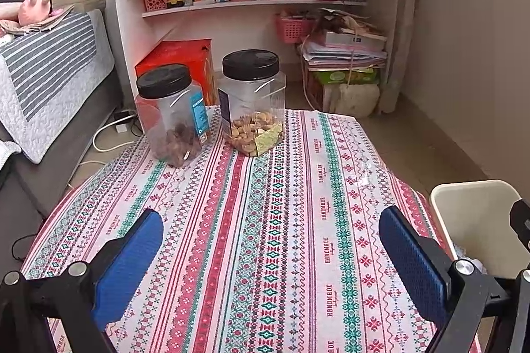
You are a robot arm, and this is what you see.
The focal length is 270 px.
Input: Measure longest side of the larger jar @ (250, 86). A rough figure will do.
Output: about 184mm
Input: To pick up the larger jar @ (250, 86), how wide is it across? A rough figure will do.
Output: about 110mm
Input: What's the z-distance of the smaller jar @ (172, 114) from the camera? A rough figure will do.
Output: about 404mm
